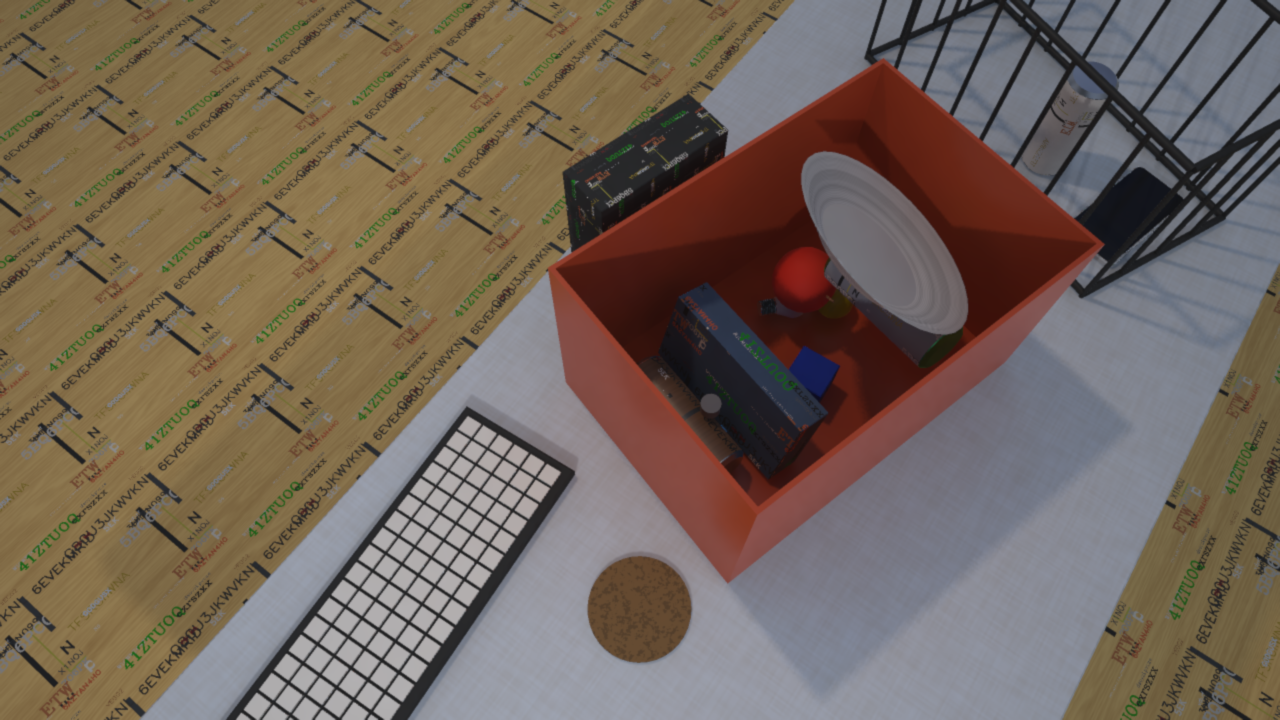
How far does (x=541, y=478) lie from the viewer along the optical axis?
856mm

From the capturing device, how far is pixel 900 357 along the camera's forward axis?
3.059 ft

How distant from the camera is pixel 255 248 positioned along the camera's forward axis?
1720 millimetres

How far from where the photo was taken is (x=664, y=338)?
90.0cm

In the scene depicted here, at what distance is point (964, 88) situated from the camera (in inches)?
38.85

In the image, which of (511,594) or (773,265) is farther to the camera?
(773,265)

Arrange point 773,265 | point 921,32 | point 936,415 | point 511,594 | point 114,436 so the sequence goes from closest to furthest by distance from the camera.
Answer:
point 511,594
point 936,415
point 773,265
point 921,32
point 114,436

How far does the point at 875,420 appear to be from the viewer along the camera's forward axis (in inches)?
26.19

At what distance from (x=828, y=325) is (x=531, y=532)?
37.9 centimetres

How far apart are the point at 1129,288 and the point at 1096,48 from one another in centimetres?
35.9

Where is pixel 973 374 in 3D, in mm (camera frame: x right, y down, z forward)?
(312, 14, 834)

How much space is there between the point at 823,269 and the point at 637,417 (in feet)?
0.832

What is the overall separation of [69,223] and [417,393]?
807 mm

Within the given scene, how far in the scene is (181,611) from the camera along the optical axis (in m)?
1.414

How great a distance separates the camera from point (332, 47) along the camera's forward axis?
76.98 inches

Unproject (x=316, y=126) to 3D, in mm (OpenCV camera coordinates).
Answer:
(-674, -487, 1856)

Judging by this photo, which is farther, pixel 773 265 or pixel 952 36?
pixel 952 36
